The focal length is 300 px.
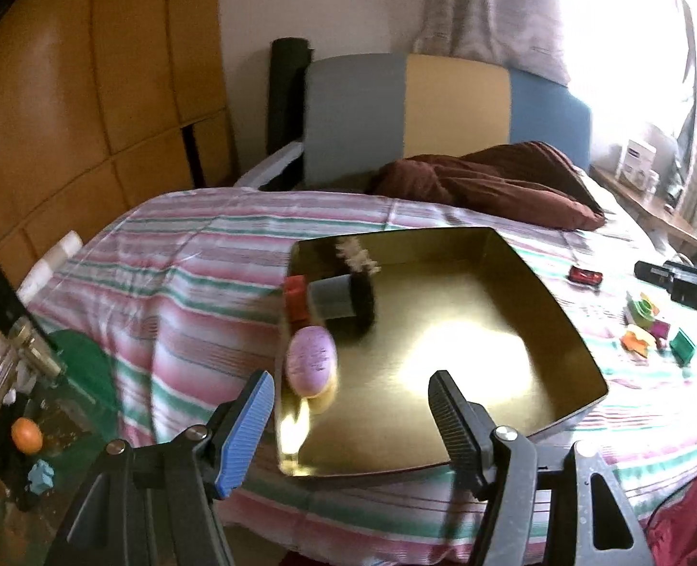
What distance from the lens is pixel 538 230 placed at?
18.86 inches

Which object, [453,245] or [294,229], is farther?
[294,229]

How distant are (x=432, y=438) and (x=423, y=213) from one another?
39.7 centimetres

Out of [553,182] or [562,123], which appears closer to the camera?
[553,182]

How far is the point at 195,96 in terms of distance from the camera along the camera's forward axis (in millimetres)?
977

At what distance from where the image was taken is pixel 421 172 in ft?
1.775

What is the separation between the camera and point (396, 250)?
0.383m

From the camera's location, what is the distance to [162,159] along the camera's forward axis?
902mm

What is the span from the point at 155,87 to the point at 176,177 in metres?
0.395

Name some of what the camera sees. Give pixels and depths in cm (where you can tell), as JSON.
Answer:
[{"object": "grey-and-black cylinder", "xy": [345, 298], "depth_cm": 28.9}, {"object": "red block", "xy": [297, 298], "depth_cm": 30.0}, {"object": "gold tray", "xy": [525, 353], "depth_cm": 27.4}, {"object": "red toy car", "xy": [585, 275], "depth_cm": 35.7}, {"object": "glass side table", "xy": [76, 424]}, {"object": "small pale toy", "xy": [357, 257], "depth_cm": 32.4}]

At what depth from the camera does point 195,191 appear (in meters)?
0.694

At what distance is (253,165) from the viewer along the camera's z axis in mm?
1436

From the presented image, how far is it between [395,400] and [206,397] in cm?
18.3

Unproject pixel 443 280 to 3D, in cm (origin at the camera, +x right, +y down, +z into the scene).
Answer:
(12.3, -0.3, 37.1)

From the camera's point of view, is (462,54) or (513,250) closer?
(513,250)

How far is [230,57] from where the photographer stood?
106.6cm

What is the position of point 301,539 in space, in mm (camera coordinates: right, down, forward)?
(-37, 194, 159)

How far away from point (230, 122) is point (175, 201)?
0.876 metres
